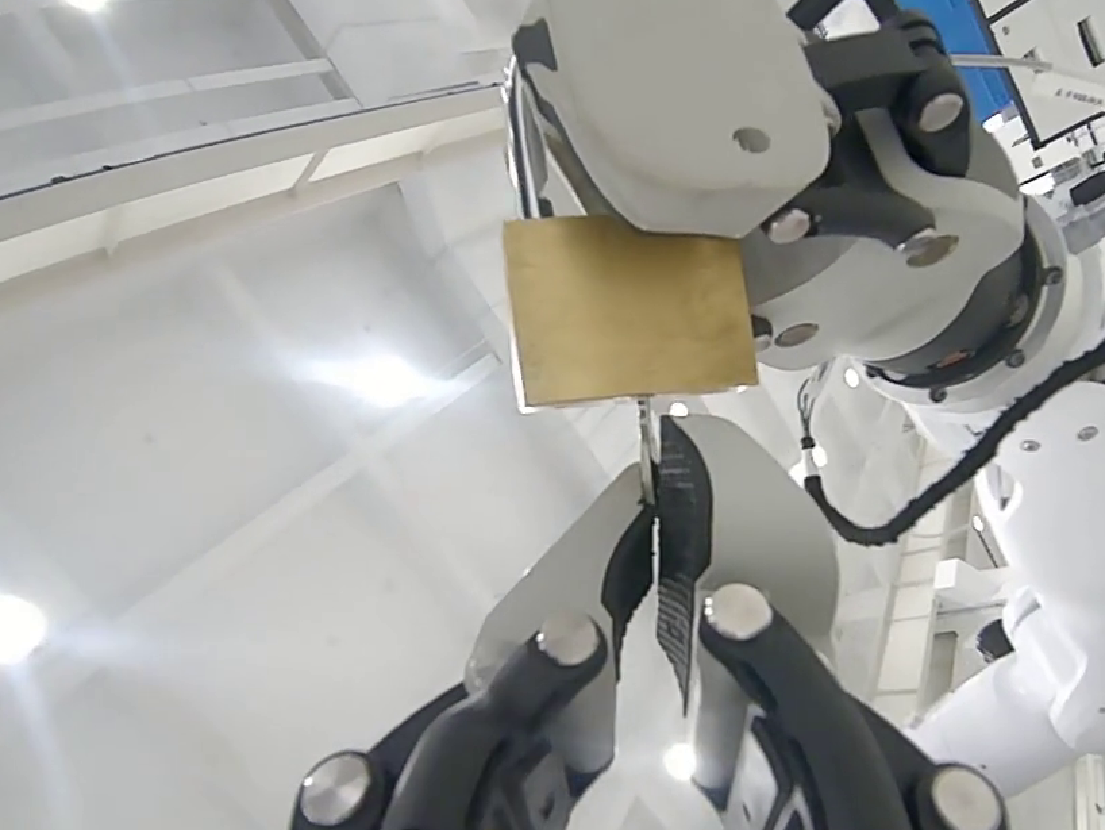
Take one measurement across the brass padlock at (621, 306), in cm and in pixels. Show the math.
Real span ≈ 4.5 cm
Endpoints: (510, 315), (746, 297)
Span in pixels = √((746 − 510)² + (315 − 297)²) = 237 px
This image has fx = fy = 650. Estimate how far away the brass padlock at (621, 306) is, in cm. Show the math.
Depth = focal length × real span ÷ span in pixels = 650 × 4.5 ÷ 237 = 12.3 cm
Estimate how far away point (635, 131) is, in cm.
10.2
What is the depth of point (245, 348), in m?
2.860
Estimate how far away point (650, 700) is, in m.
3.720
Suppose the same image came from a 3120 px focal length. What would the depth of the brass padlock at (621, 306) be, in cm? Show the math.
Depth = focal length × real span ÷ span in pixels = 3120 × 4.5 ÷ 237 = 59.2 cm
